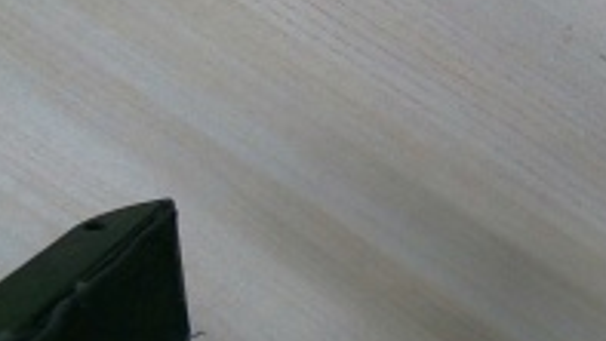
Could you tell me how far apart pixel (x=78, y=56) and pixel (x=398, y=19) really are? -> Roughly 72 mm
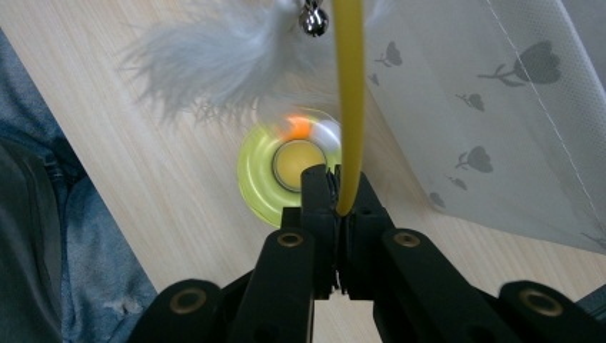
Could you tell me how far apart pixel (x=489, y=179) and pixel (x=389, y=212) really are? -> Roughly 125 mm
